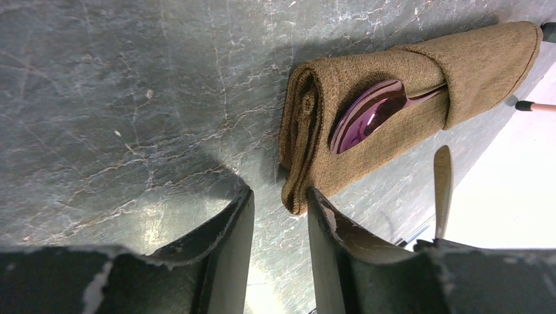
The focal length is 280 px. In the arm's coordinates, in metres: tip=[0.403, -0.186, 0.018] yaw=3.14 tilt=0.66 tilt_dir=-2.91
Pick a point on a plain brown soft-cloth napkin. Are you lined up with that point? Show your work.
Plain brown soft-cloth napkin: at (479, 60)
Spot straight below the gripper: (278, 193)
Error right in the picture ≈ 0.148 m
Error up in the picture ≈ 0.039 m
Picture right, in the arm's axes = (cos(yaw), sin(yaw)) = (cos(3.14), sin(3.14)) = (-1.000, 0.002)
Picture up, in the arm's axes = (-sin(yaw), cos(yaw)) = (-0.002, -1.000)
Move = error right × picture right + error up × picture up = 0.148 × (-1.000, 0.002) + 0.039 × (-0.002, -1.000) = (-0.148, -0.039) m
New position = tip + move = (0.403, -0.186) + (-0.148, -0.039) = (0.255, -0.225) m
Distance to move = √((-0.148)² + (-0.039)²) = 0.153 m
Lined up (within 0.02 m)? 0.153 ≥ 0.02, so no
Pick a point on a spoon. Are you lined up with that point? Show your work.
Spoon: at (383, 101)
Spot straight below the gripper: (278, 193)
Error right in the picture ≈ 0.047 m
Error up in the picture ≈ 0.047 m
Picture right, in the arm's axes = (cos(yaw), sin(yaw)) = (cos(3.14), sin(3.14)) = (-1.000, 0.002)
Picture up, in the arm's axes = (-sin(yaw), cos(yaw)) = (-0.002, -1.000)
Move = error right × picture right + error up × picture up = 0.047 × (-1.000, 0.002) + 0.047 × (-0.002, -1.000) = (-0.047, -0.047) m
New position = tip + move = (0.403, -0.186) + (-0.047, -0.047) = (0.356, -0.233) m
Distance to move = √((-0.047)² + (-0.047)²) = 0.066 m
Lined up (within 0.02 m)? 0.066 ≥ 0.02, so no
